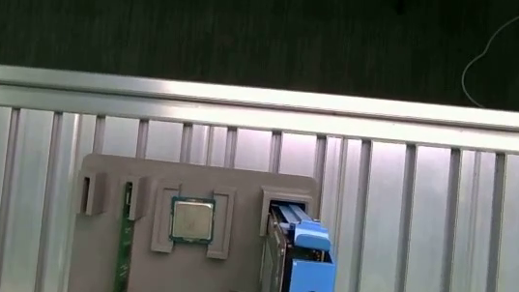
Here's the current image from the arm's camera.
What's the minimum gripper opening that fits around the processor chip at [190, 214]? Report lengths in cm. Around 3.5 centimeters.
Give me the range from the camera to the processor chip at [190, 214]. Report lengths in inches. Around 12.5 inches.
